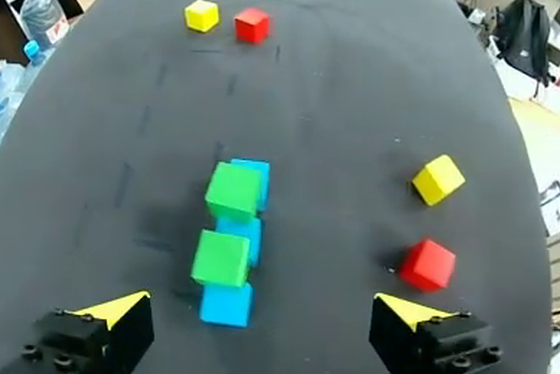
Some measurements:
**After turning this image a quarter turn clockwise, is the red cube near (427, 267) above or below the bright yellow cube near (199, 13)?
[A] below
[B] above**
A

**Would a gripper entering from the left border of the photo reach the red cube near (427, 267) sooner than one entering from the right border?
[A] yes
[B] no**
B

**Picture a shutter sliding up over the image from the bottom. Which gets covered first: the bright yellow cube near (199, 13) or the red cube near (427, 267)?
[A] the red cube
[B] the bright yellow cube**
A

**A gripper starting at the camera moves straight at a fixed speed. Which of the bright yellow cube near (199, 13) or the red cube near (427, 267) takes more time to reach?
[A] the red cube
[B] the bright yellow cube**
B

